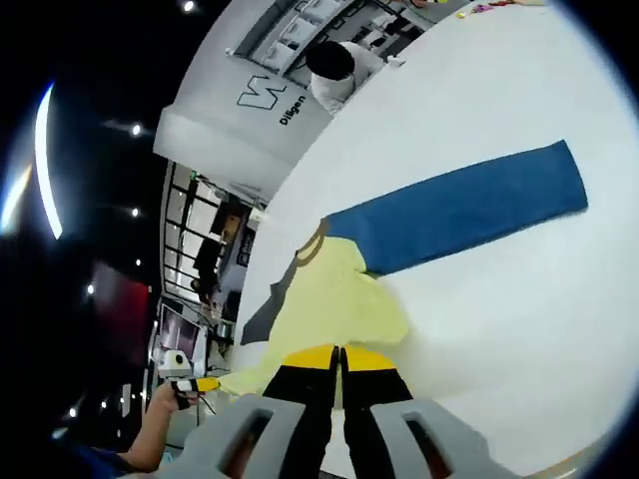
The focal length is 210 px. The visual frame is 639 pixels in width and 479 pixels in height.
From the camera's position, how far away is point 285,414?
0.168 feet

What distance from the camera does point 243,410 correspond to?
0.164 feet

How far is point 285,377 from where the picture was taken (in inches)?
2.82

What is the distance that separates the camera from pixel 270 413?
53 mm
